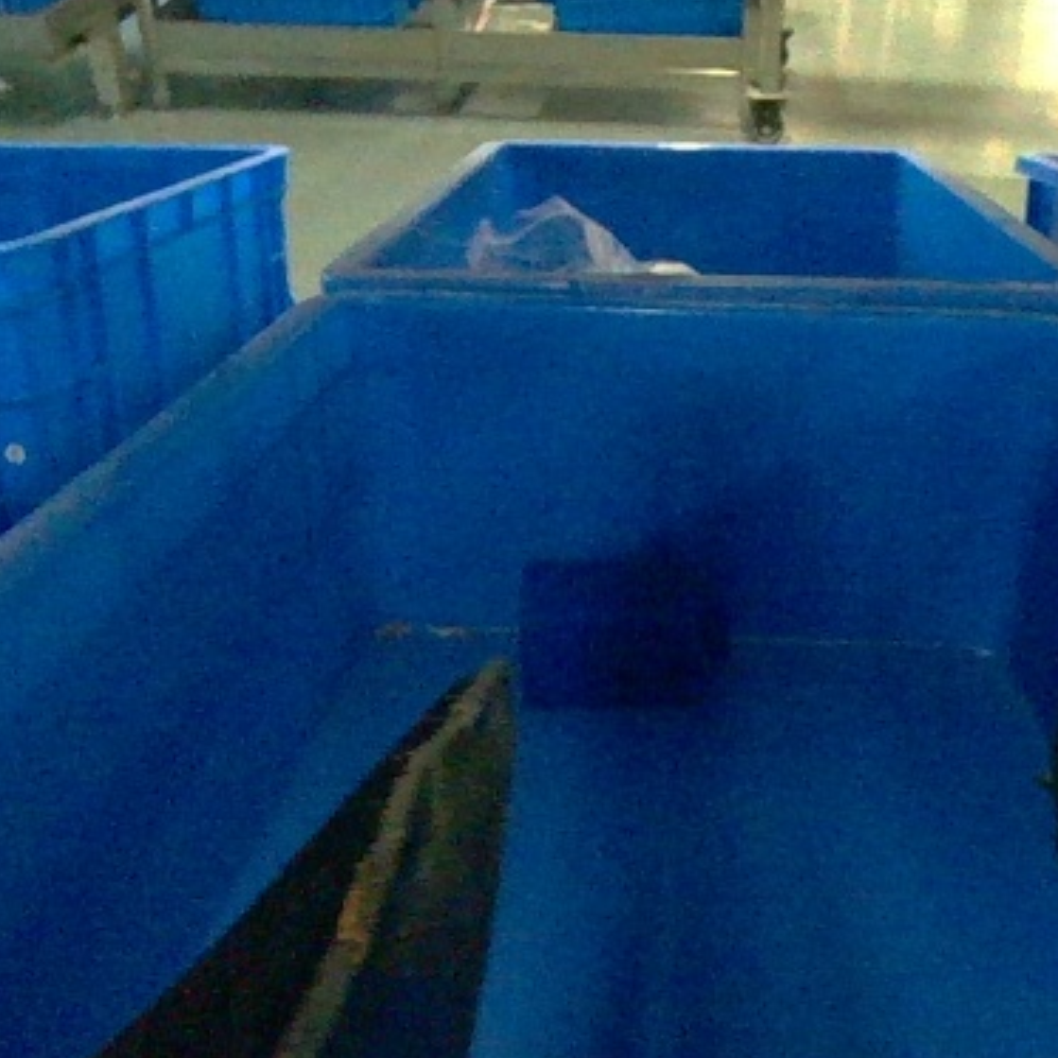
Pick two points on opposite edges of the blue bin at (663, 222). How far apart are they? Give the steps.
Real size ≈ 33.5 cm
Endpoints: (406, 213), (1035, 235)
Size in pixels = √((1035 − 406)² + (235 − 213)²) = 629 px
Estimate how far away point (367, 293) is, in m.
0.471
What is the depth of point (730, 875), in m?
0.386
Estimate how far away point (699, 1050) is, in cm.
32.7
